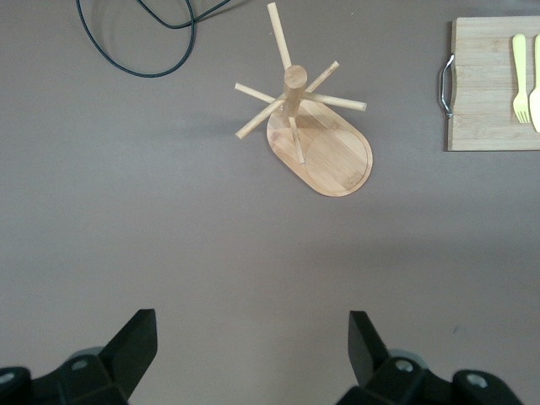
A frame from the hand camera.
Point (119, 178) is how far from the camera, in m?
I'd say 0.643 m.

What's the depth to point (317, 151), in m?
0.623 m from the camera.

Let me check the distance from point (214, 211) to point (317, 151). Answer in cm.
~23.1 cm

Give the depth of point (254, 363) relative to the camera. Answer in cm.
Approximately 67.3 cm.

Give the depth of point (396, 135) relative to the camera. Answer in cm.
62.7 cm.

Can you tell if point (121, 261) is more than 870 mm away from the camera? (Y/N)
N.

